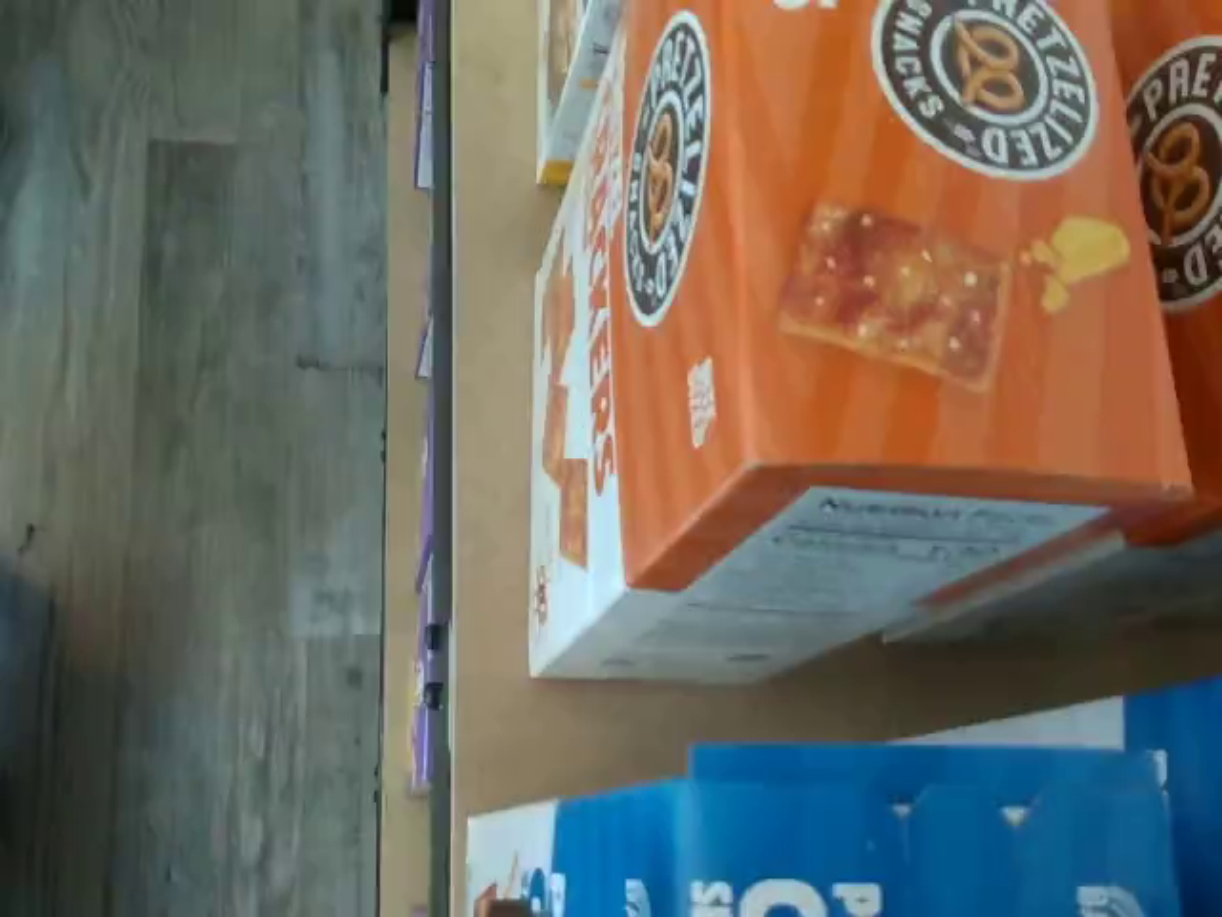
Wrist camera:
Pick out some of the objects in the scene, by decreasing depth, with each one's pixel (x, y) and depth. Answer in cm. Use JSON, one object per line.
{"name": "white and yellow box", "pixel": [577, 37], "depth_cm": 34.1}
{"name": "orange cracker box", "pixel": [1169, 52], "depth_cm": 25.4}
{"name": "orange cracker box", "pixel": [848, 316], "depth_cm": 16.9}
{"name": "blue snack box", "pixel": [841, 845], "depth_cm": 14.2}

